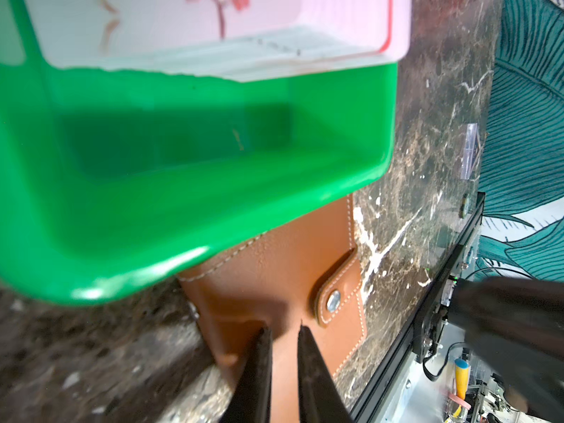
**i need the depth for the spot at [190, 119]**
7.3 cm.

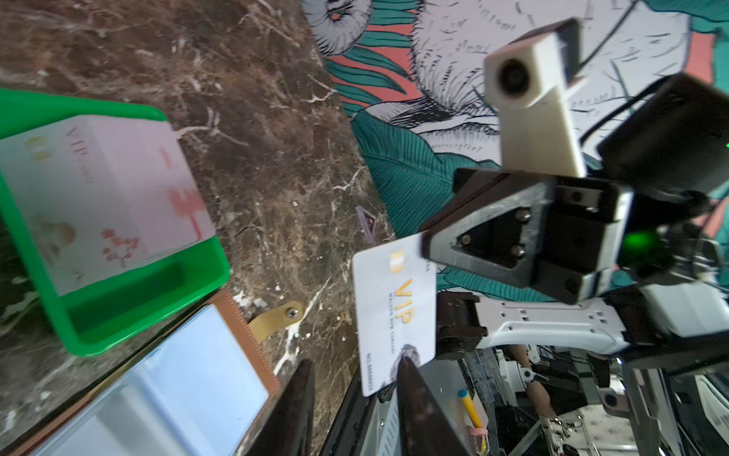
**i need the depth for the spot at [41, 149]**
13.3 cm.

